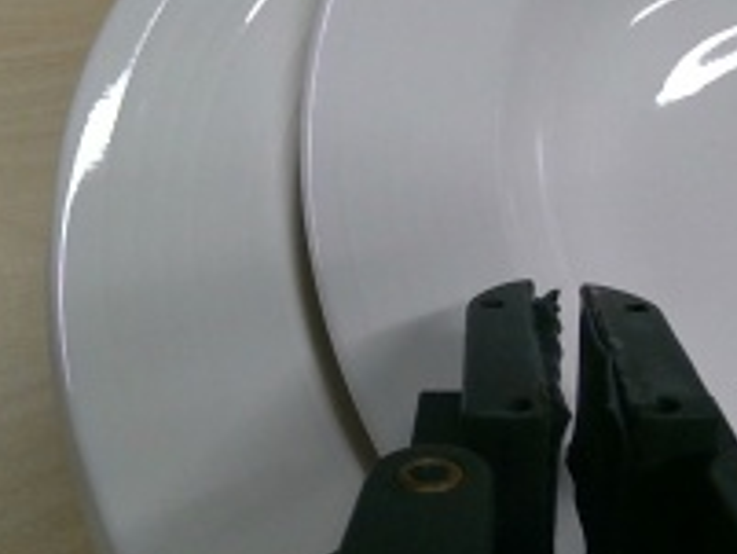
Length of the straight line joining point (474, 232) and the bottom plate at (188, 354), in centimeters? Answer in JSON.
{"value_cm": 4}
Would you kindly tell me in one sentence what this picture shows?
It shows a close view of a dark gripper in front of two stacked white plates on a pale wood-look surface.
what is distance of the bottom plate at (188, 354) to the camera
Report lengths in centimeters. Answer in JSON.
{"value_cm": 10}
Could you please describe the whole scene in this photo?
Two shiny white plates are stacked on a light wood-look surface, with a smaller plate resting on top of a larger one. The dark jaws of a gripper reach in from the lower right, in front of the plates. Bright reflections of light shine on the glossy plates.
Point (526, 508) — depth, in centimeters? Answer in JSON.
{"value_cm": 8}
